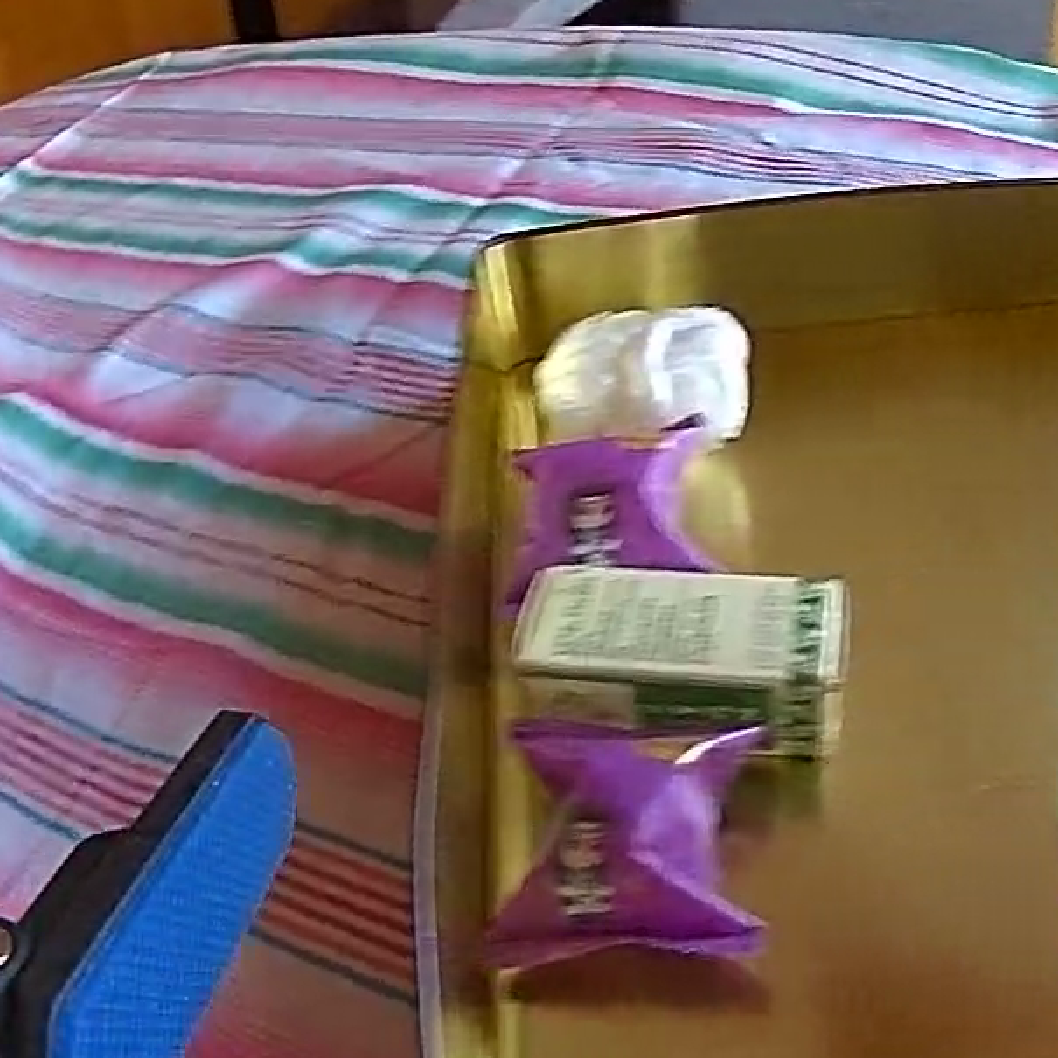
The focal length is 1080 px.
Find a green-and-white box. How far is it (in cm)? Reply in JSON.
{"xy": [665, 653], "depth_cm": 23.5}
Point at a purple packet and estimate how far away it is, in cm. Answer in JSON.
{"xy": [625, 866], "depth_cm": 19.2}
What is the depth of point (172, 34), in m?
0.990
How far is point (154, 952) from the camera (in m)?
0.076
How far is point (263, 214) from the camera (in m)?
0.477
